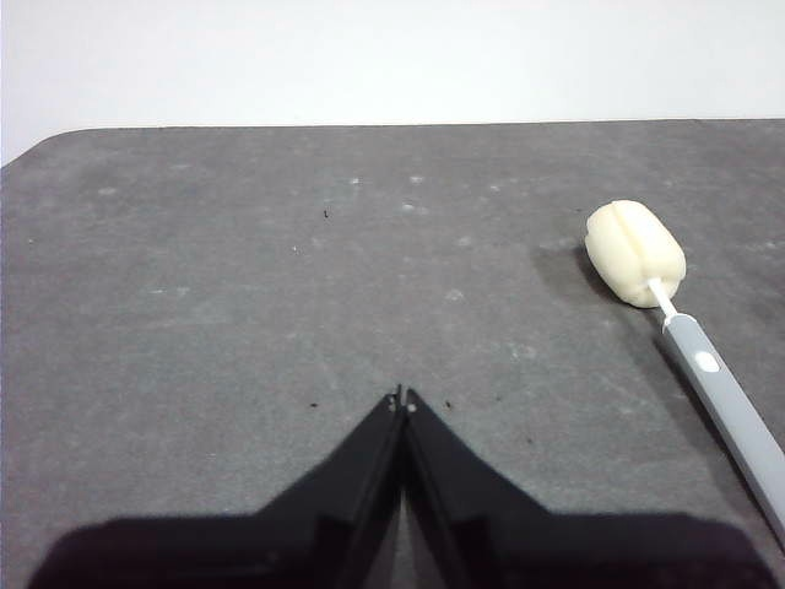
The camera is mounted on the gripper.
Toward the sponge in the image: is the grey handle moved up or down? Answer: up
Could you check if the sponge is to the left or right of the grey handle in this image? Answer: left
Does the sponge measure narrower than 10 centimeters? Answer yes or no. Answer: yes
